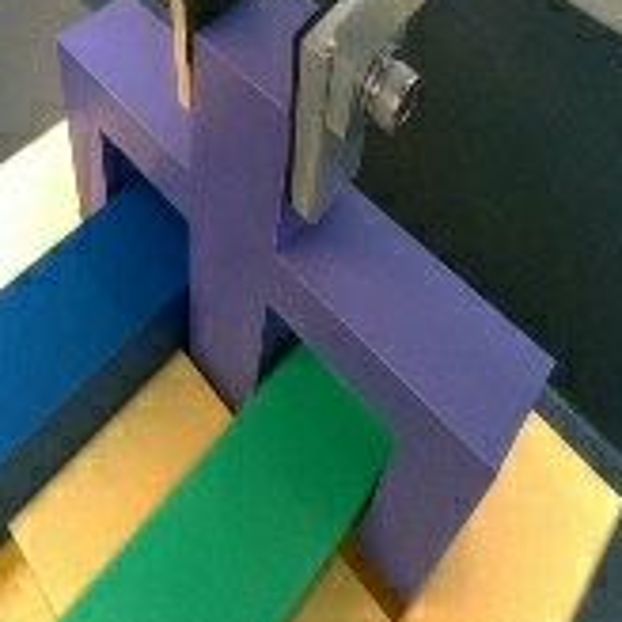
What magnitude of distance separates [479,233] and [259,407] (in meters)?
0.159

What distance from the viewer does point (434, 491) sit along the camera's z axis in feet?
0.489

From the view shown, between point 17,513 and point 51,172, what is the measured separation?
10.6 centimetres

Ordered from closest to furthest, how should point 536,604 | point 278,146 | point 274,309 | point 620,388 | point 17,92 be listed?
1. point 278,146
2. point 274,309
3. point 536,604
4. point 620,388
5. point 17,92

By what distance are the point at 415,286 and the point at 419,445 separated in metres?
0.028

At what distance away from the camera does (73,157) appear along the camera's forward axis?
202mm

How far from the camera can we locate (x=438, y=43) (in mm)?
275

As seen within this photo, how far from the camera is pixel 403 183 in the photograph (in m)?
0.308

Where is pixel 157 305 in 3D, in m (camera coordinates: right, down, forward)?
(-0.048, -0.001, 0.183)

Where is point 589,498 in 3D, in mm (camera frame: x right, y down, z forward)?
(91, 46, 212)

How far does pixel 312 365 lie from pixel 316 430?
0.016 metres

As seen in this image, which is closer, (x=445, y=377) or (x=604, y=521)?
(x=445, y=377)

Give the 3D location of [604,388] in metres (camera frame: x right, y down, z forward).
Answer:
(0.128, 0.025, 0.281)

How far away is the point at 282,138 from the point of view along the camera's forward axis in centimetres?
12.5

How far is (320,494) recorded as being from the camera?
0.546 ft

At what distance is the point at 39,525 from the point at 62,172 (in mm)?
109

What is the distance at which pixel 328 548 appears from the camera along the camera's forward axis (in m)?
0.162

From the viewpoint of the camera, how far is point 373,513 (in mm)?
177

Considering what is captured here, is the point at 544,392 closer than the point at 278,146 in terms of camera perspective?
No

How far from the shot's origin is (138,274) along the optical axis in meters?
0.185

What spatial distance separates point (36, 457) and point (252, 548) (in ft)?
0.218

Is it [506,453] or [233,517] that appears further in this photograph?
[233,517]

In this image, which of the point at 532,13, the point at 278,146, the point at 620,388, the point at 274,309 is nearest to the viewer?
the point at 278,146
